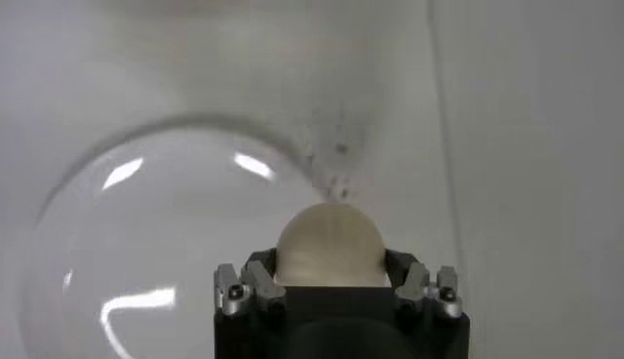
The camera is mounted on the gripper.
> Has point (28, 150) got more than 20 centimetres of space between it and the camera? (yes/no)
yes
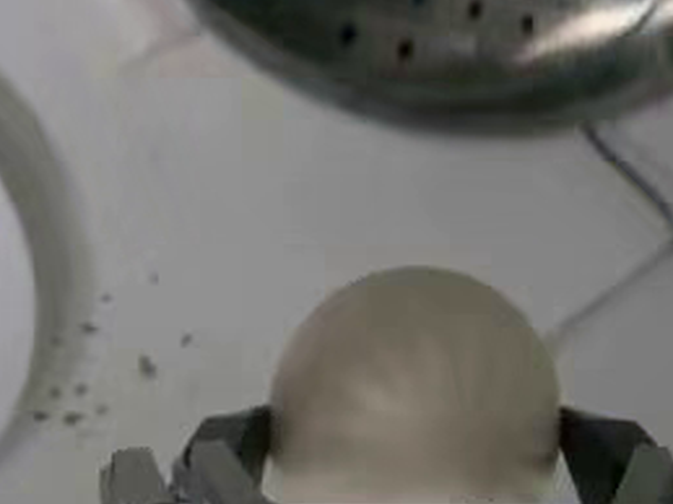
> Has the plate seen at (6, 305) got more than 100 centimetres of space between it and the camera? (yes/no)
no
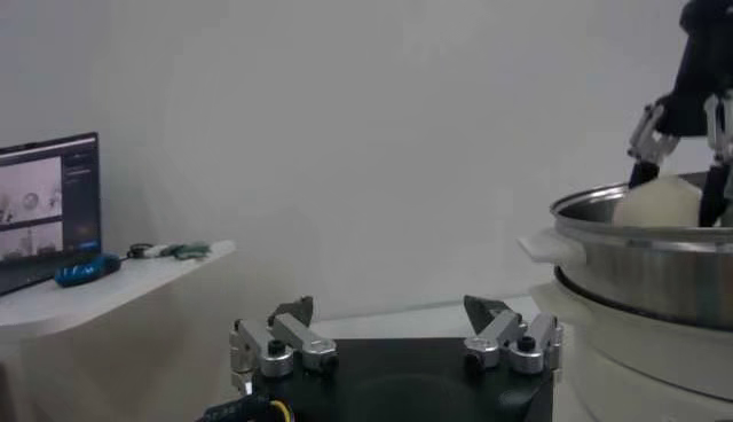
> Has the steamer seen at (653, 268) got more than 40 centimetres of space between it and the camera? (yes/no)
no
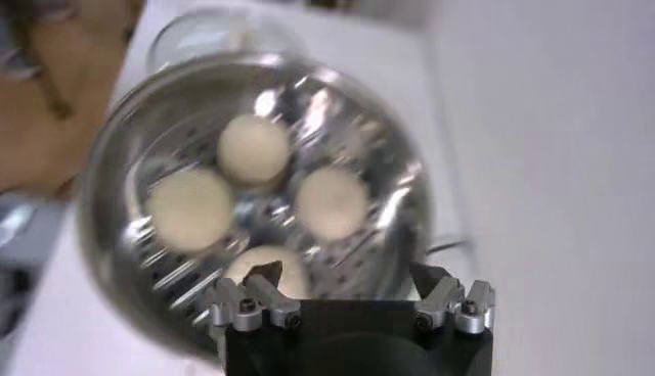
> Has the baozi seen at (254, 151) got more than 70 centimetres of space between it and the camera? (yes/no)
no
